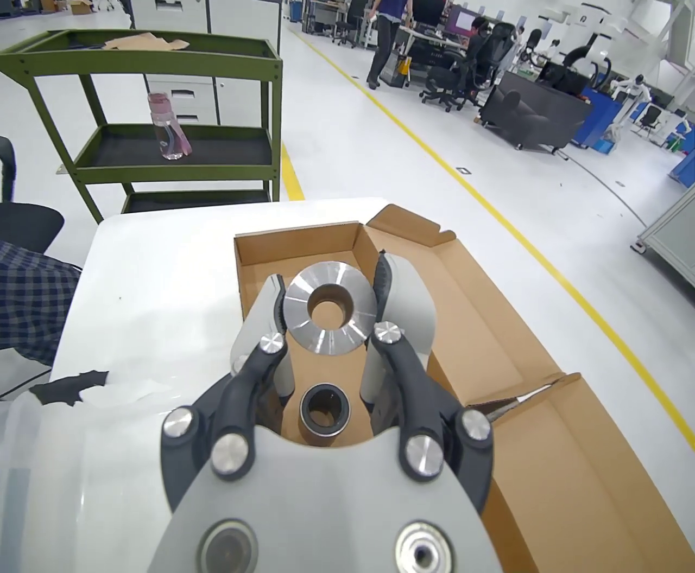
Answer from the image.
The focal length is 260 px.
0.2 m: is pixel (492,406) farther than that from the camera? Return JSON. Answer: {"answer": true}
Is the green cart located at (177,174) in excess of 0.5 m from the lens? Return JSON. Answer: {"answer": true}
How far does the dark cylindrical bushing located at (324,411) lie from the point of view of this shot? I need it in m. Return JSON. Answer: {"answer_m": 0.30}
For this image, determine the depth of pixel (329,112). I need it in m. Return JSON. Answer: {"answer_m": 2.45}
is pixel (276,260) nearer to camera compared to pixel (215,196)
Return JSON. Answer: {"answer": true}
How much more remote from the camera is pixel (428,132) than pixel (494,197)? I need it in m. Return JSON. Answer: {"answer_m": 0.62}
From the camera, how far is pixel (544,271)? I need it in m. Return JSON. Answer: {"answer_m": 1.44}
